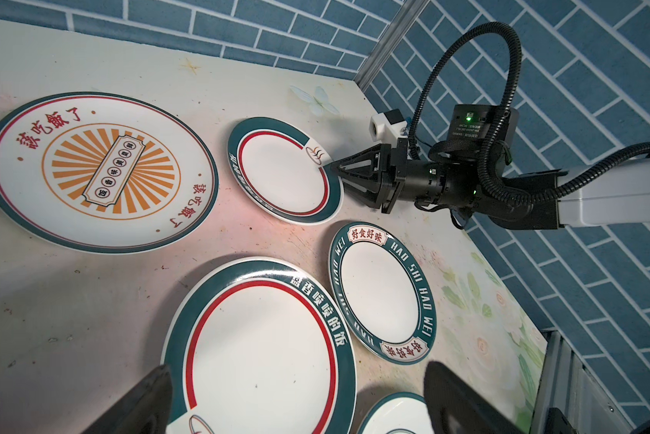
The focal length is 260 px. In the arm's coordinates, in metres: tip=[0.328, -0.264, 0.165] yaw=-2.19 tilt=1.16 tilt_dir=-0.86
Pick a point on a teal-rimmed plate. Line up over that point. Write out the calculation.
Teal-rimmed plate: at (277, 160)
Going straight down, the gripper lands at: (201, 406)
Offset right in the image ≈ 0.051 m
Offset up in the image ≈ 0.293 m
Image right, in the arm's axes = (cos(yaw), sin(yaw)) = (cos(-2.19), sin(-2.19)) = (-0.580, -0.814)
Image up, in the arm's axes = (-sin(yaw), cos(yaw)) = (0.814, -0.580)
Move = offset right × image right + offset up × image up = 0.051 × (-0.580, -0.814) + 0.293 × (0.814, -0.580) = (0.209, -0.211) m
Target = tip + move = (0.328, -0.264) + (0.209, -0.211) = (0.537, -0.475) m
Distance to move = √(0.209² + (-0.211)²) = 0.297 m
Lined up to begin with (within 0.02 m)? 0.297 ≥ 0.02, so no
